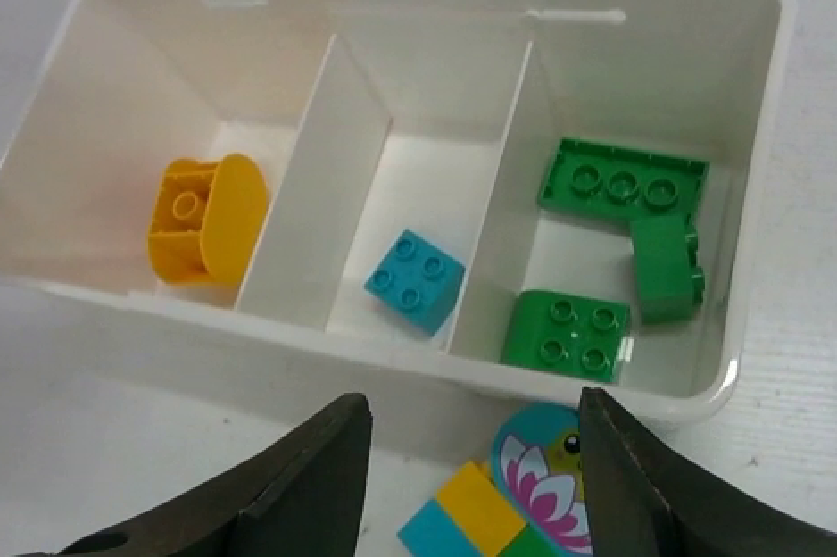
**Question:** Which way would a fan aimed from the yellow brick at x=468, y=497 at the yellow lego at x=211, y=207 push the air, right or left as seen by the camera?
**Answer:** Left.

**Question:** In a photo editor, should I drag the yellow brick at x=468, y=497 right or left to bring it horizontally closer to the small green lego at x=670, y=279?
**Answer:** Right.

**Question:** Should someone behind the camera, looking the same way, grab the small green lego at x=670, y=279 with their left or right hand to avoid reaching across their body?
**Answer:** Right.

